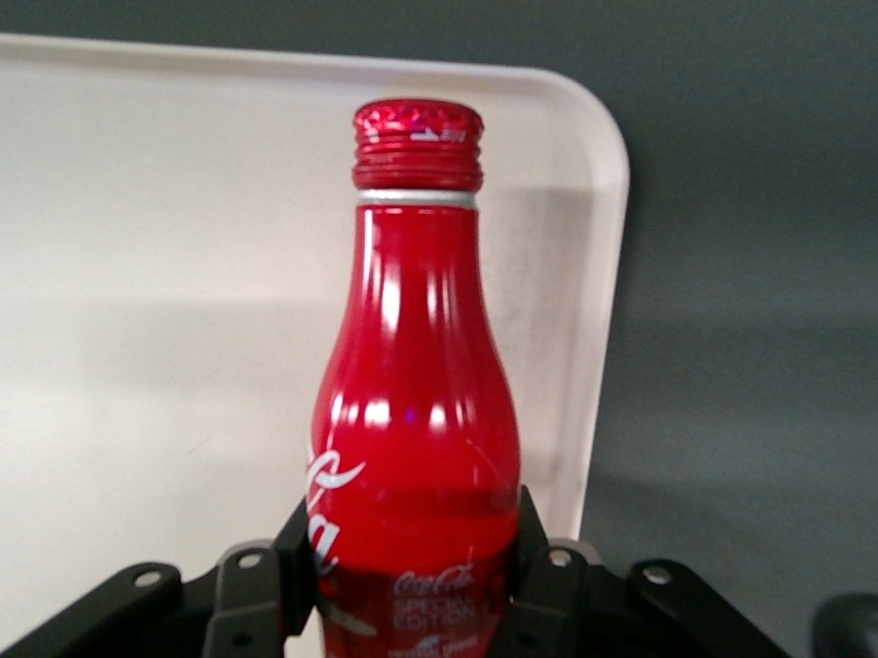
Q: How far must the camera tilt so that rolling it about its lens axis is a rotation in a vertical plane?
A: about 81 degrees
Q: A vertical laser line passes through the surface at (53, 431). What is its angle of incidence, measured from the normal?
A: about 0 degrees
